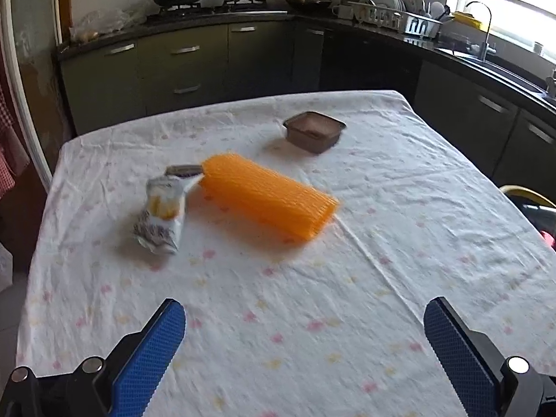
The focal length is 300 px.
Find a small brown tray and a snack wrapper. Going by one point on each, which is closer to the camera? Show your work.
Small brown tray: pixel (314, 131), depth ≈ 37.1 cm
Snack wrapper: pixel (162, 212), depth ≈ 23.8 cm
Comparison: 23.8 < 37.1
Answer: snack wrapper
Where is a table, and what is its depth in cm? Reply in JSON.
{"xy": [304, 410], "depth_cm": 16.0}
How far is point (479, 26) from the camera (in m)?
1.006
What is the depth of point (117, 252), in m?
0.234
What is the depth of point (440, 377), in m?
0.178
